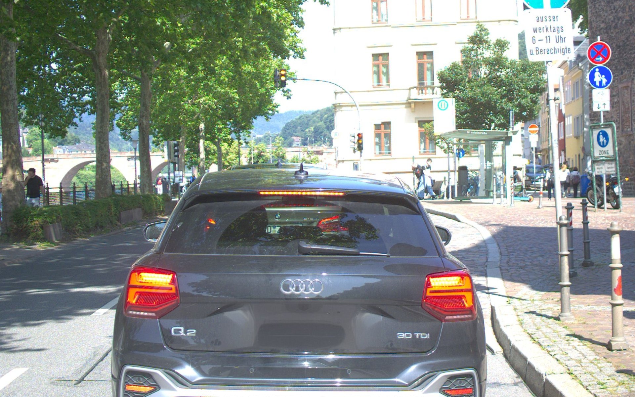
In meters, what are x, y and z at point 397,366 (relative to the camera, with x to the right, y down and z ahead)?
(0.36, 0.74, 4.93)

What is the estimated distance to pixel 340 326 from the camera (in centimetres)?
495

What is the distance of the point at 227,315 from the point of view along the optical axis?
5015 mm

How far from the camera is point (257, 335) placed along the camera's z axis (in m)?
4.93

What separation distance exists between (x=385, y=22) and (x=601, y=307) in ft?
195

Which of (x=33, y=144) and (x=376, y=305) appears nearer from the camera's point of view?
(x=376, y=305)

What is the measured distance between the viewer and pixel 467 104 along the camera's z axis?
4333cm

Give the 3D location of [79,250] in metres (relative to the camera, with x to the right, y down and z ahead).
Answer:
(-5.02, 1.18, 24.10)

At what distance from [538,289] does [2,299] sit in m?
6.66

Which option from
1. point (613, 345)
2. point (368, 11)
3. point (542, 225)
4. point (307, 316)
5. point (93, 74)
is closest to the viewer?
point (307, 316)

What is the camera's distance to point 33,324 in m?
11.4

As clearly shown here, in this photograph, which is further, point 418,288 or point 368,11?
point 368,11

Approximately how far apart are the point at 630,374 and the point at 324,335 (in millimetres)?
3157

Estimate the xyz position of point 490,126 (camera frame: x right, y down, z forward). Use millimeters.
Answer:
(6713, -2595, 43337)

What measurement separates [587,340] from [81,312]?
576cm

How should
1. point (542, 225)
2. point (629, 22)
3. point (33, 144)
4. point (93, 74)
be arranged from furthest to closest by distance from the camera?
point (629, 22)
point (93, 74)
point (33, 144)
point (542, 225)

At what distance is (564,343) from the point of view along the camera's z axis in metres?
8.68

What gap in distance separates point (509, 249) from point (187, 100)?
5345cm

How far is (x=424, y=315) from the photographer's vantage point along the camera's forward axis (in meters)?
4.99

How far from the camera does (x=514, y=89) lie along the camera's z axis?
4301cm

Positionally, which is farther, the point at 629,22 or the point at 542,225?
the point at 629,22

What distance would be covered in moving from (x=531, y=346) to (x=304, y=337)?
4096mm

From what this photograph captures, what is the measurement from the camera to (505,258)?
56.1ft
